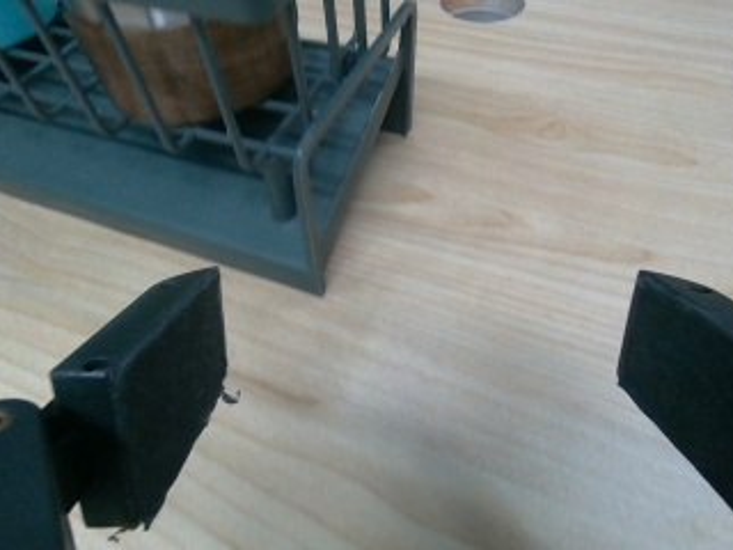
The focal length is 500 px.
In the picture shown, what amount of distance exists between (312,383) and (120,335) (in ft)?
0.301

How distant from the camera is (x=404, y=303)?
17.0 centimetres

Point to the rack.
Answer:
(326,150)

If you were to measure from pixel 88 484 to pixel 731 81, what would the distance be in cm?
29.4

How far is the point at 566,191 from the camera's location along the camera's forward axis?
0.196 metres

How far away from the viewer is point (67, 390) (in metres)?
0.061

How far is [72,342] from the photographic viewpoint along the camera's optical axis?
0.553 ft

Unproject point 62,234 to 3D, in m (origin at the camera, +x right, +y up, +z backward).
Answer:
(-0.121, 0.016, -0.198)

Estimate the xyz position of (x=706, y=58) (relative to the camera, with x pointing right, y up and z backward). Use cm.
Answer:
(17.1, 10.9, -24.5)

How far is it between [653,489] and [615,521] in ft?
0.047

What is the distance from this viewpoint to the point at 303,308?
171 mm

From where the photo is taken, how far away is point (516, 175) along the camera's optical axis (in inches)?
7.99

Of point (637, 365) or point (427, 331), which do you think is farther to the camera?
point (427, 331)

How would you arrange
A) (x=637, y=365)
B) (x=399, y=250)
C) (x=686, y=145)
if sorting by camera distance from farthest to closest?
(x=686, y=145)
(x=399, y=250)
(x=637, y=365)

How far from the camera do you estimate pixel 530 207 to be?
0.192m

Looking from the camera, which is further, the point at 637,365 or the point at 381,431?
the point at 381,431

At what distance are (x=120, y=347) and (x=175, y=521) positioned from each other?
91mm

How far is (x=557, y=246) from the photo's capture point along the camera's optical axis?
0.180 m
